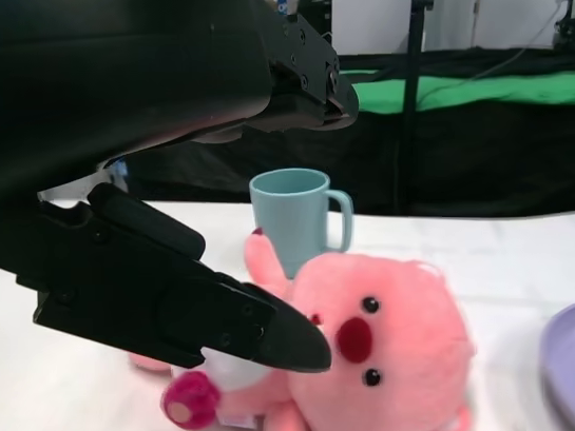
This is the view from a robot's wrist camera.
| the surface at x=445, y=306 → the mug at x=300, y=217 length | 18.2 cm |
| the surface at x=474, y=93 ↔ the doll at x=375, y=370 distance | 73.2 cm |
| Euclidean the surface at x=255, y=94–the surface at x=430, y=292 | 19.2 cm |
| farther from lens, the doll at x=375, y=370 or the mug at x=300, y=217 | the mug |
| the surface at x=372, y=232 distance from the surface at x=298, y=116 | 40.5 cm |
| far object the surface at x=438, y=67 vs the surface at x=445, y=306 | the surface at x=438, y=67 |
